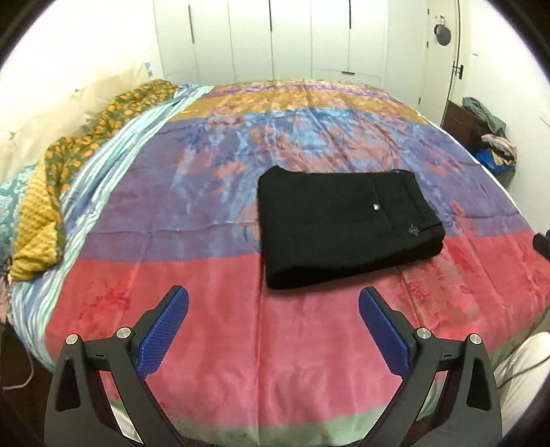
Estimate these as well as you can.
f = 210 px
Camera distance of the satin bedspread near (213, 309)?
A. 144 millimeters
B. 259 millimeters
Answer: B
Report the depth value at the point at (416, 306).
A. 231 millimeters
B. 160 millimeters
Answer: A
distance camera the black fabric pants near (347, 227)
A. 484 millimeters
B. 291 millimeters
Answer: B
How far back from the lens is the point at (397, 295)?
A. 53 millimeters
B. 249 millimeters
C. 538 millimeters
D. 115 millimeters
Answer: B
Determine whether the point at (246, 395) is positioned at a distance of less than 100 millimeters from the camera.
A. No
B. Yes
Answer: A
